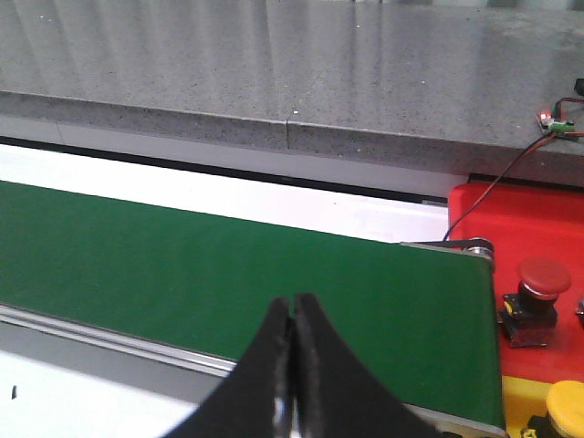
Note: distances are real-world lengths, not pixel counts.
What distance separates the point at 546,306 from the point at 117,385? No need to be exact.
14 inches
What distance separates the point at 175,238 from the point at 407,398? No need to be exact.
9 inches
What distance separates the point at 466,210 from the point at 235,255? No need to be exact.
11 inches
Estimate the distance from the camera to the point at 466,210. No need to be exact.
20 inches
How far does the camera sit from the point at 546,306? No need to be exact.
14 inches
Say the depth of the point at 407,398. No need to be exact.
11 inches
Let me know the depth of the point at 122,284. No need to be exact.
15 inches
